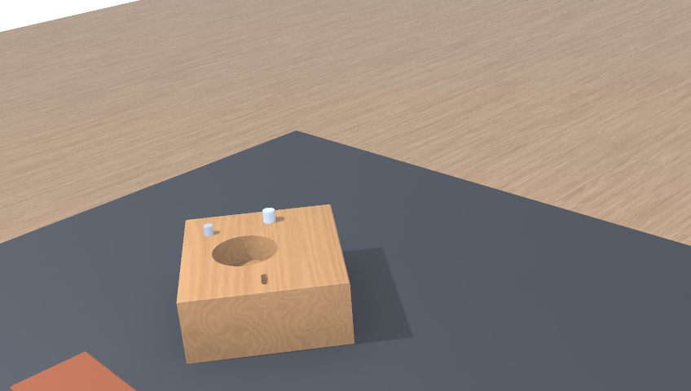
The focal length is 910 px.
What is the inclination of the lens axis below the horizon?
roughly 24°
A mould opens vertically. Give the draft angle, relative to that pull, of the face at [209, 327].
roughly 0°
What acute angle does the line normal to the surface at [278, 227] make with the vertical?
roughly 0°
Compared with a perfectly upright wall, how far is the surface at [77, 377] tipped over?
roughly 90°
